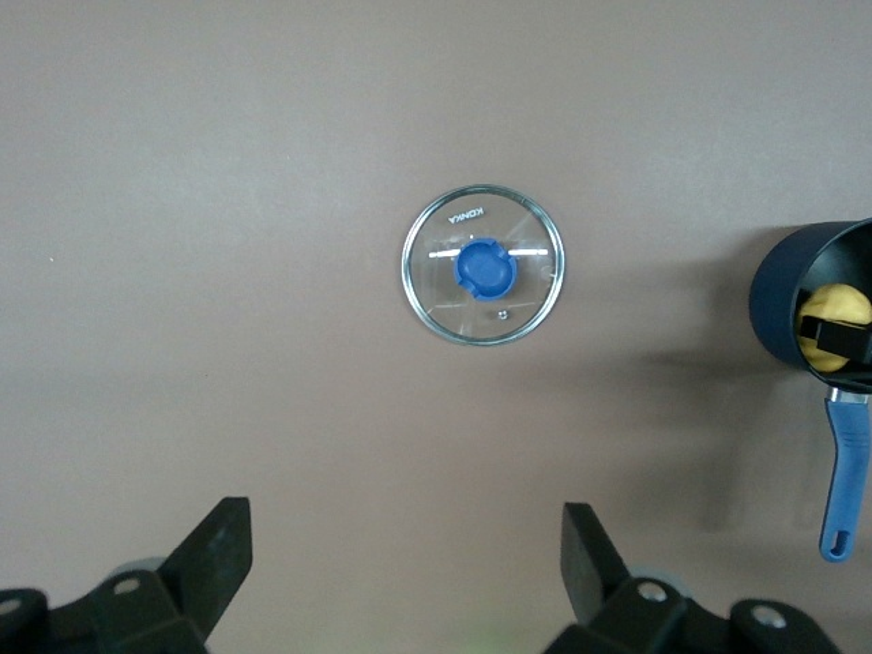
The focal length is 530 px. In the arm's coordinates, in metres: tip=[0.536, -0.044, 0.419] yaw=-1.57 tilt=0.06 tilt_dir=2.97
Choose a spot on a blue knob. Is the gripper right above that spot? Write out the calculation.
Blue knob: pixel (485, 269)
Spot straight below the gripper: (435, 331)
Error right in the image ~ 0.051 m
Error up in the image ~ 0.070 m
Image right, in the arm's axes = (cos(yaw), sin(yaw)) = (cos(-1.57), sin(-1.57)) = (0.001, -1.000)
Image up, in the arm's axes = (-sin(yaw), cos(yaw)) = (1.000, 0.001)
Move = error right * image right + error up * image up = 0.051 * (0.001, -1.000) + 0.070 * (1.000, 0.001) = (0.070, -0.051) m
Target = tip + move = (0.536, -0.044) + (0.070, -0.051) = (0.606, -0.095) m
Length of the move = sqrt(0.070**2 + (-0.051)**2) = 0.087 m
Lined up (within 0.02 m)? 0.087 >= 0.02, so no
